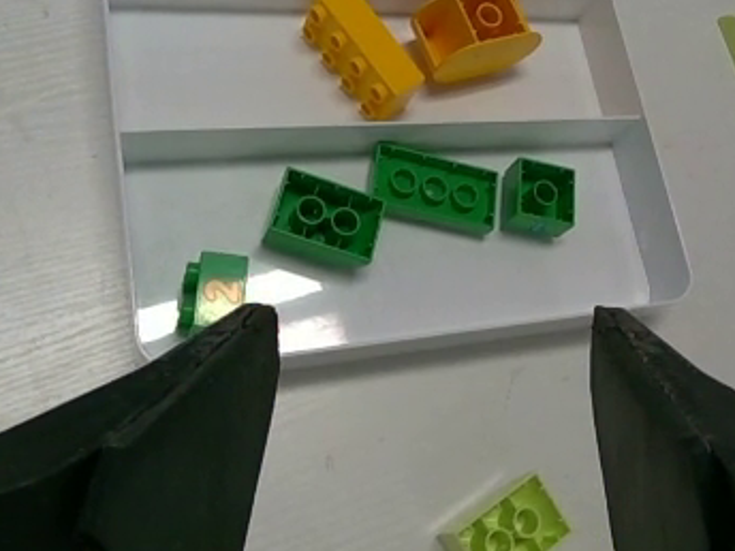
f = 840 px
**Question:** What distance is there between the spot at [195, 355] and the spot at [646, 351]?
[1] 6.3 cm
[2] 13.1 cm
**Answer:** [1]

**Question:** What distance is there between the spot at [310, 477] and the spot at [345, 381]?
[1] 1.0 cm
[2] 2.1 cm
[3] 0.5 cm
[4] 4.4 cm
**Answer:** [4]

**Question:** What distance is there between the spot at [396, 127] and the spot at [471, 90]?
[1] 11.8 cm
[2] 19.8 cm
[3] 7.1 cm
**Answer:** [3]

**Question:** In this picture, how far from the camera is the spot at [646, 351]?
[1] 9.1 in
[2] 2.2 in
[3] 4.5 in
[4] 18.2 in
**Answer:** [3]

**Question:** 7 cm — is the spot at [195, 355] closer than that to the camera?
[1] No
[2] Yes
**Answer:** [1]

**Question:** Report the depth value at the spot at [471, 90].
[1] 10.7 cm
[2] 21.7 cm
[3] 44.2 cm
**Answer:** [3]

